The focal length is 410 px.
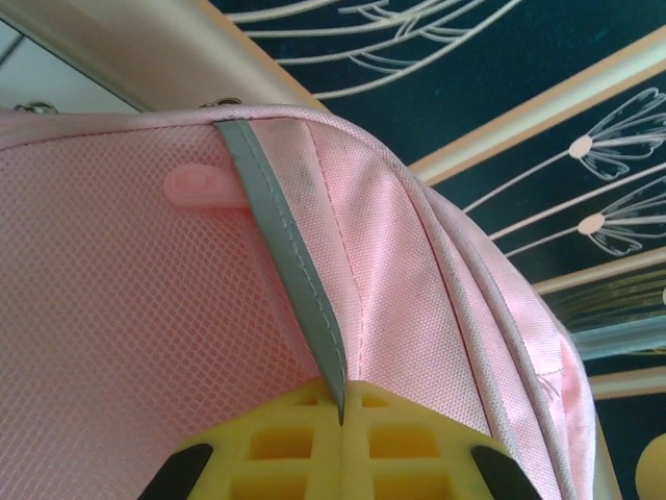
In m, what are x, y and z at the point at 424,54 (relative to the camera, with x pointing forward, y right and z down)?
(0.343, 0.078, -0.165)

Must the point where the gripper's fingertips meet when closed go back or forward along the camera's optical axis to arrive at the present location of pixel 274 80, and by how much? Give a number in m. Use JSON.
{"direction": "forward", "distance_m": 0.274}

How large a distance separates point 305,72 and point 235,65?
6.1cm

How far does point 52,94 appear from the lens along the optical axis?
12.36 inches

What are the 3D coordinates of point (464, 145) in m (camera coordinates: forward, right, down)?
(0.423, 0.138, -0.110)

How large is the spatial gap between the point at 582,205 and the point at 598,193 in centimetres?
2.5

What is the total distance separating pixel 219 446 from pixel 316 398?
0.89 inches

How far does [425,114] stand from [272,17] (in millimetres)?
163

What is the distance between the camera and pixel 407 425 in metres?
0.071

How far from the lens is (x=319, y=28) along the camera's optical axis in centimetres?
32.8

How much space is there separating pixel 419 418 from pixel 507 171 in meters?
0.434

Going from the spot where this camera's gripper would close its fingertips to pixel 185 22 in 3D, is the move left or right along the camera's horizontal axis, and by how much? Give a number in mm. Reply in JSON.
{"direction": "left", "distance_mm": 117}

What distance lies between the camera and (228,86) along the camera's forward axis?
37.2 centimetres

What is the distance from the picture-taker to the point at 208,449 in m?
0.063

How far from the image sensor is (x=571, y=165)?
43.9 centimetres

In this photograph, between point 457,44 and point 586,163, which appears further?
point 586,163

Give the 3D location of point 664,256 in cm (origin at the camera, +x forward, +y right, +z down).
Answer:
(57.5, 47.1, 0.6)

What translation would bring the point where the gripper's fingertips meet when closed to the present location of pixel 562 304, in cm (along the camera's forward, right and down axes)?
(62.0, 40.3, 5.7)

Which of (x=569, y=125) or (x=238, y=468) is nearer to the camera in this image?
(x=238, y=468)

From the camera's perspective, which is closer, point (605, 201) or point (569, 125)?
point (569, 125)

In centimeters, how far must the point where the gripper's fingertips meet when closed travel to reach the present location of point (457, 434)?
3.3

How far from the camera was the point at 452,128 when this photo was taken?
406 mm

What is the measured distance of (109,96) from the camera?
0.350 metres

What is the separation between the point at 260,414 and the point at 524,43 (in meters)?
0.366

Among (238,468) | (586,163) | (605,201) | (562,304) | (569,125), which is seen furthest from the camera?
(562,304)

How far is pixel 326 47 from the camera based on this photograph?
34.1 cm

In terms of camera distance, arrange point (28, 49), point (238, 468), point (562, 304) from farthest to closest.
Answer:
point (562, 304)
point (28, 49)
point (238, 468)
